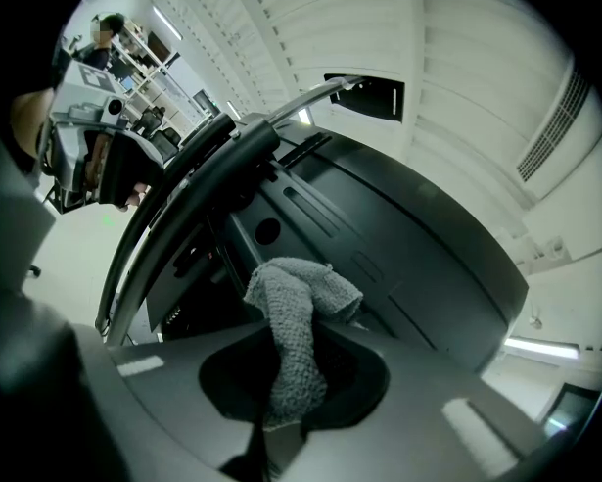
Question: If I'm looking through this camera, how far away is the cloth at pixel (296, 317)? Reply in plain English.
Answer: The picture puts the cloth at pixel (296, 317) at a depth of 82 millimetres.

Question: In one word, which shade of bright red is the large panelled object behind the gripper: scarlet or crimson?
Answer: Black

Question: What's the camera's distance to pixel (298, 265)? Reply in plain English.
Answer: Pixel (298, 265) sits 104 millimetres from the camera.

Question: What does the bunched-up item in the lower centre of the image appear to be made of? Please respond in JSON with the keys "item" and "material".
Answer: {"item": "bunched-up cloth", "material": "textured fabric"}

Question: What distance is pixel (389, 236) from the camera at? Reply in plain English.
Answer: Pixel (389, 236) has a depth from the camera of 191 millimetres.

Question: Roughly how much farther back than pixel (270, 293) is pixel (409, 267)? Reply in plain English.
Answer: Pixel (409, 267) is farther from the camera than pixel (270, 293) by 73 millimetres.

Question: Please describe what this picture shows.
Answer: A wide-angle view from a gripper shows a crumpled grey cloth in front of a large dark panelled object in a bright room, with a person and shelves visible in the background at the upper left.

